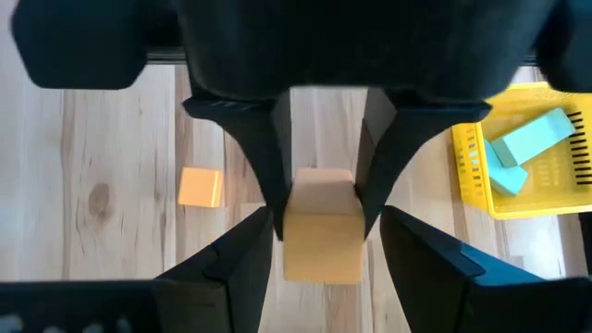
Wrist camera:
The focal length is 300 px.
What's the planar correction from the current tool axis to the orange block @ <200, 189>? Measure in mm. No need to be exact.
left: 94 millimetres; down: 46 millimetres

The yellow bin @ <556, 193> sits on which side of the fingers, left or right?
right

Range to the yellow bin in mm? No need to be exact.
around 308 millimetres

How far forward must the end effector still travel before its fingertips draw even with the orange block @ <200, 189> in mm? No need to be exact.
around 126 millimetres

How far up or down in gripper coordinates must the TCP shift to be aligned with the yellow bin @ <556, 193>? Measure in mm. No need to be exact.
down: 78 millimetres

